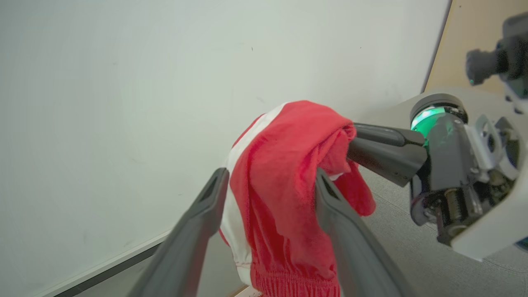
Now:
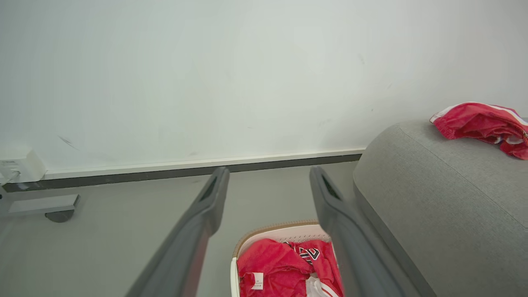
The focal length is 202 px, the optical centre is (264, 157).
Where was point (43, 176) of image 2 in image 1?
out of view
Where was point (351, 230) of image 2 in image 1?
on the gripper
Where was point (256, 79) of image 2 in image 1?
[174, 148]
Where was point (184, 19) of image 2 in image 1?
[76, 122]
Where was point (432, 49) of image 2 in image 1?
[321, 73]
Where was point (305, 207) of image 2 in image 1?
hidden
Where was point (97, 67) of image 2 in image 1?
out of view
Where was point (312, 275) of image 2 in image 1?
out of view
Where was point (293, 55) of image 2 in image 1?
[201, 117]
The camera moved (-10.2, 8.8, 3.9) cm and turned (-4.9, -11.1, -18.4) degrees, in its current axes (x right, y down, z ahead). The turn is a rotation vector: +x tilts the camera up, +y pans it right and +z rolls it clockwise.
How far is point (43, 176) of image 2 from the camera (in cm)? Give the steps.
Match in image 1: out of view, so can't triangulate
Depth ~ 60.2 cm
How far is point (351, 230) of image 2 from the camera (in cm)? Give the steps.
Match in image 1: it moves with the camera, so can't triangulate
Depth ~ 6.9 cm
